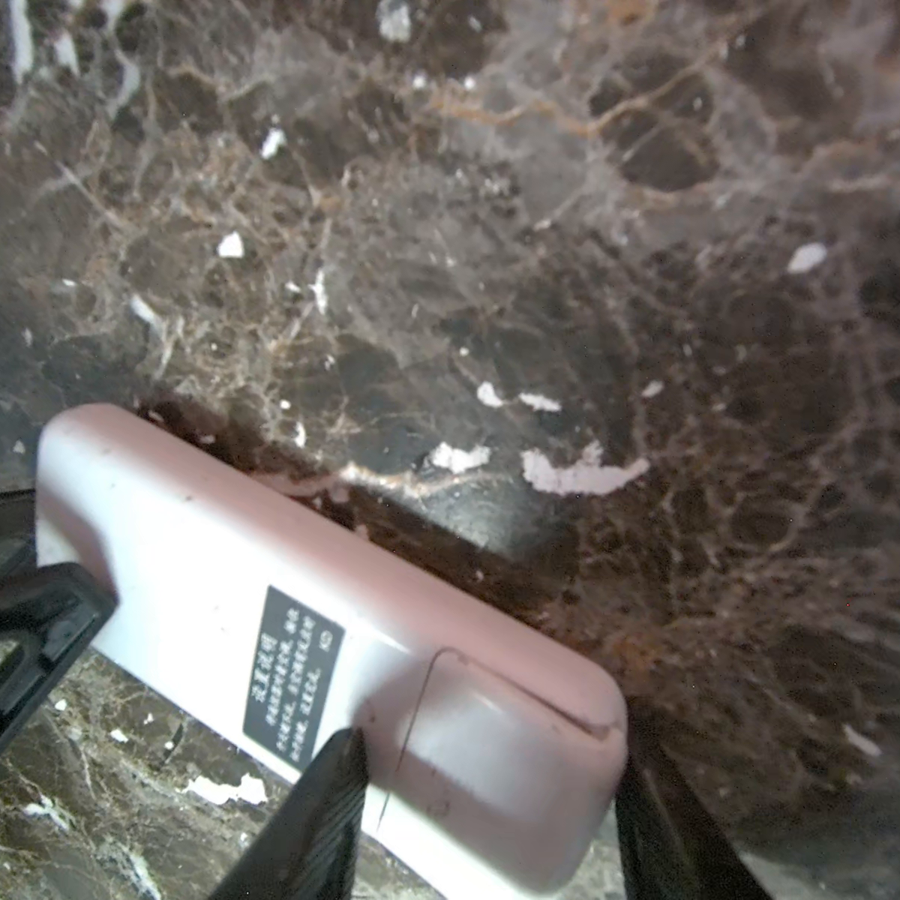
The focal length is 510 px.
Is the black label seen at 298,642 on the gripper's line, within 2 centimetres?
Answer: no
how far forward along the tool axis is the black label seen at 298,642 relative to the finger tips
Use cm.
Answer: about 0.8 centimetres
